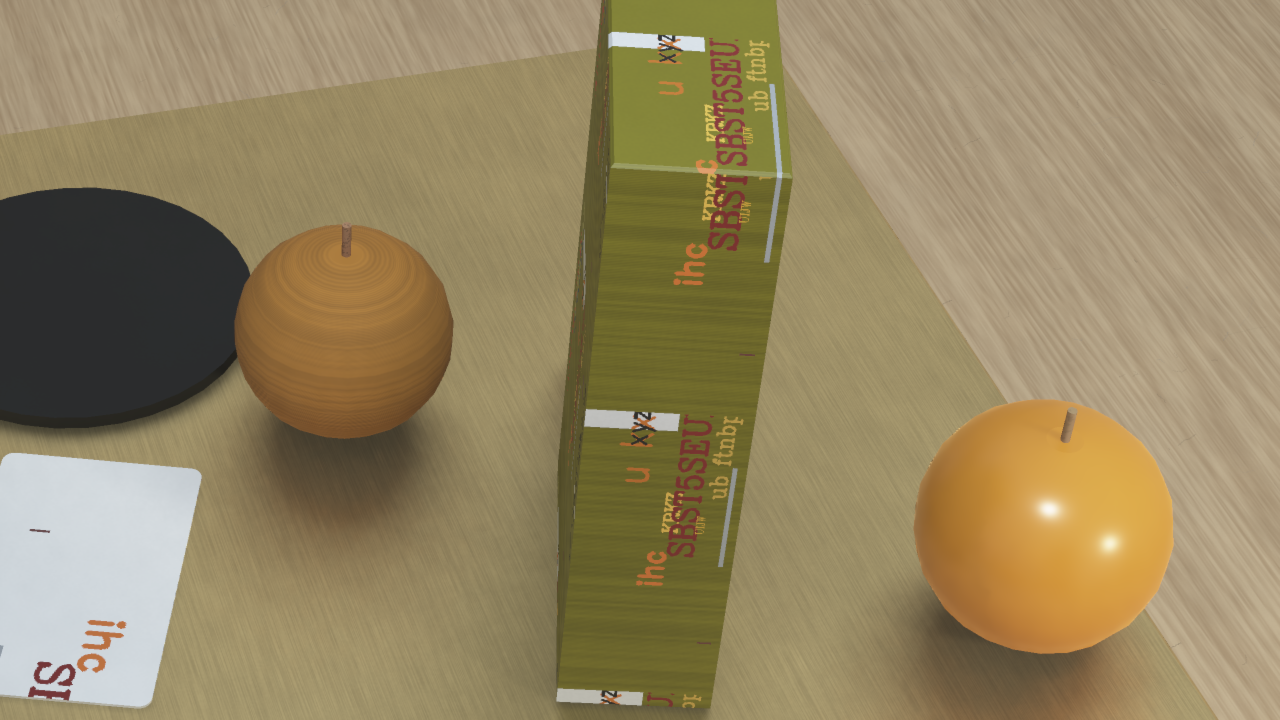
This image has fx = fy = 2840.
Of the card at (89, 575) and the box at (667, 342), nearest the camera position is the box.
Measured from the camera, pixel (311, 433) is 78.9 cm away.
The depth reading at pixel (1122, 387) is 177.7 cm.
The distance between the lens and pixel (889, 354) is 83.5 cm.
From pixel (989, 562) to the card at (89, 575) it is 23.3 cm.
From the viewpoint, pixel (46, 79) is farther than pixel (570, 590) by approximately 122.2 cm.
